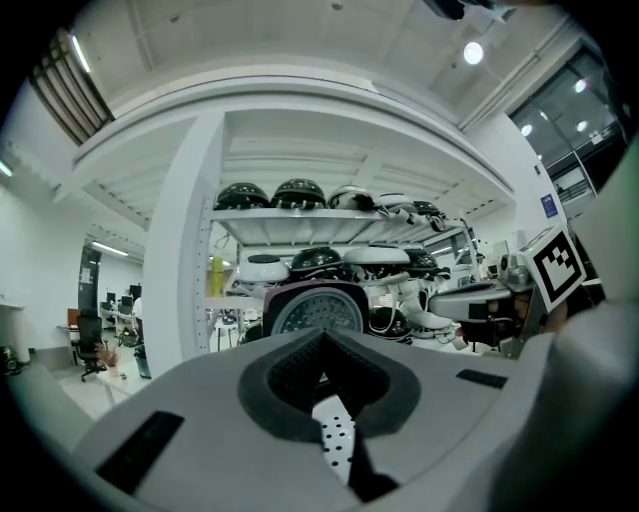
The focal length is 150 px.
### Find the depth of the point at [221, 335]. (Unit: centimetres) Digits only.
323.9

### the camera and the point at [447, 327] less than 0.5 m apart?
No.

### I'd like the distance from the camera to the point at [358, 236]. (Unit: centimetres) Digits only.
118.8

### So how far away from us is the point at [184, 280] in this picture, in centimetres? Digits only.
49.3

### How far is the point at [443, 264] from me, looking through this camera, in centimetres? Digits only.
418.0

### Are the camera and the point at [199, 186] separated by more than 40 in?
No.

